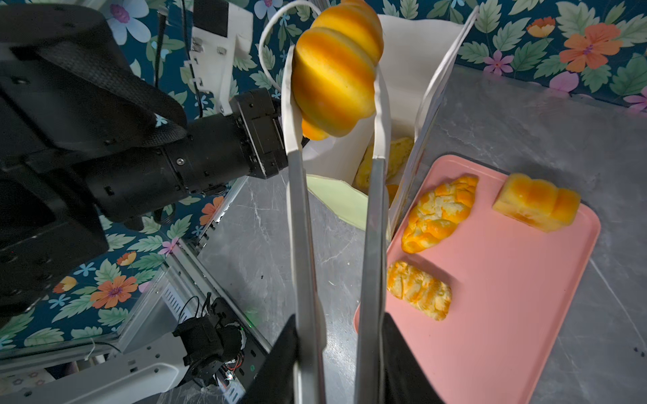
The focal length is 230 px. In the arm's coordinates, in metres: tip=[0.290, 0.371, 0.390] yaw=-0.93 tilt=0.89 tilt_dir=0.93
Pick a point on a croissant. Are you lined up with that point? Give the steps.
Croissant: pixel (336, 70)
Where the gripper would land, going straight down: (336, 324)
Offset right in the picture ≈ 0.007 m
Offset up in the picture ≈ 0.111 m
Picture right, in the arm's axes = (cos(yaw), sin(yaw)) = (cos(-0.93), sin(-0.93)) = (0.598, -0.802)
Picture up, in the arm's axes = (-sin(yaw), cos(yaw)) = (0.802, 0.598)
Move = offset right * picture right + offset up * picture up = 0.007 * (0.598, -0.802) + 0.111 * (0.802, 0.598) = (0.093, 0.061) m
New position = tip + move = (0.290, 0.371) + (0.093, 0.061) = (0.383, 0.432) m
Distance to move = sqrt(0.093^2 + 0.061^2) = 0.111 m
Lined up (within 0.02 m)? 0.111 >= 0.02, so no
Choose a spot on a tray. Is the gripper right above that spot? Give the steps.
Tray: pixel (507, 315)
Where the gripper would land, going straight down: (336, 324)
Offset right in the picture ≈ 0.163 m
Offset up in the picture ≈ -0.023 m (as if seen from straight overhead; perspective puts the point's pixel above the landing spot)
Picture right, in the arm's axes = (cos(yaw), sin(yaw)) = (cos(-0.93), sin(-0.93)) = (0.598, -0.802)
Picture up, in the arm's axes = (-sin(yaw), cos(yaw)) = (0.802, 0.598)
Move = offset right * picture right + offset up * picture up = 0.163 * (0.598, -0.802) + (-0.023) * (0.802, 0.598) = (0.079, -0.144) m
New position = tip + move = (0.290, 0.371) + (0.079, -0.144) = (0.369, 0.227) m
Distance to move = sqrt(0.079^2 + (-0.144)^2) = 0.164 m
Lined up (within 0.02 m)? 0.164 >= 0.02, so no
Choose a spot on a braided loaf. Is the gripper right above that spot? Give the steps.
Braided loaf: pixel (437, 213)
Where the gripper would land, going straight down: (336, 324)
Offset right in the picture ≈ 0.079 m
Offset up in the picture ≈ 0.137 m
Picture right, in the arm's axes = (cos(yaw), sin(yaw)) = (cos(-0.93), sin(-0.93)) = (0.598, -0.802)
Picture up, in the arm's axes = (-sin(yaw), cos(yaw)) = (0.802, 0.598)
Move = offset right * picture right + offset up * picture up = 0.079 * (0.598, -0.802) + 0.137 * (0.802, 0.598) = (0.157, 0.019) m
New position = tip + move = (0.290, 0.371) + (0.157, 0.019) = (0.447, 0.390) m
Distance to move = sqrt(0.157^2 + 0.019^2) = 0.158 m
Lined up (within 0.02 m)? 0.158 >= 0.02, so no
